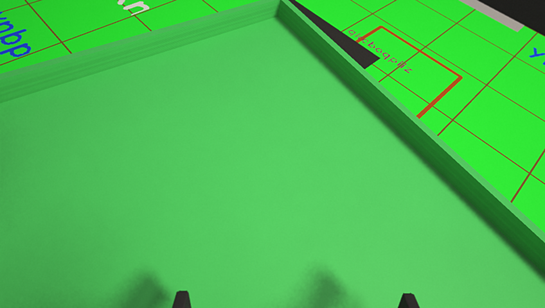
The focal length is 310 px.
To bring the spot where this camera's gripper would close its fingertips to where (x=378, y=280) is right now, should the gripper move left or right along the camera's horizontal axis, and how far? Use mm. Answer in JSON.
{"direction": "right", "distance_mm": 40}

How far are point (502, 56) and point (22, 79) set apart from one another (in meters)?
0.333

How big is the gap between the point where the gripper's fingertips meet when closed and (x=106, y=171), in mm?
111

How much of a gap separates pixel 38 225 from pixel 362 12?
0.876 feet

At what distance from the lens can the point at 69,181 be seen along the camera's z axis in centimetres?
15.3

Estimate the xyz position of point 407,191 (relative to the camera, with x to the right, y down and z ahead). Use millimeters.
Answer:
(73, 20, 170)

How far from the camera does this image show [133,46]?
0.194m

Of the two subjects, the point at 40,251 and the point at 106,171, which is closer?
the point at 40,251

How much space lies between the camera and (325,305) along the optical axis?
5.29 inches

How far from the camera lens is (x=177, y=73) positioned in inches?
7.88

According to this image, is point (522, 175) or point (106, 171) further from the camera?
point (522, 175)

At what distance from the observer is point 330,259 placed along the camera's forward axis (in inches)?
5.73

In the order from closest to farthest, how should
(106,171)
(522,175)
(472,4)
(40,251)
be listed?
(40,251), (106,171), (522,175), (472,4)

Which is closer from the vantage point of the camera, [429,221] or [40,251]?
[40,251]

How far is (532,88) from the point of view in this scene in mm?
233

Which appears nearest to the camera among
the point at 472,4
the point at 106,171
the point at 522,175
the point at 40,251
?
the point at 40,251

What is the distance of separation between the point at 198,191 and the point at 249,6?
142 millimetres

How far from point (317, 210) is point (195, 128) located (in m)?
0.081

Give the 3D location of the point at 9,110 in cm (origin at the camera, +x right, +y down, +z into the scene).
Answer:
(-14.4, -2.4, 17.2)

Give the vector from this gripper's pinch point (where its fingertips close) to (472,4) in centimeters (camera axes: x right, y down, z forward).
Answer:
(17.7, -19.2, 17.6)

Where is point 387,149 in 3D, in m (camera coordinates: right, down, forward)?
(0.067, -0.002, 0.184)

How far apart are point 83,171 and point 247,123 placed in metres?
0.088

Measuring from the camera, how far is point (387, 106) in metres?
0.191

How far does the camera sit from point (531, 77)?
0.791 ft

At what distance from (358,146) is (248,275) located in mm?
95

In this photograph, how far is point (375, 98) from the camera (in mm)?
196
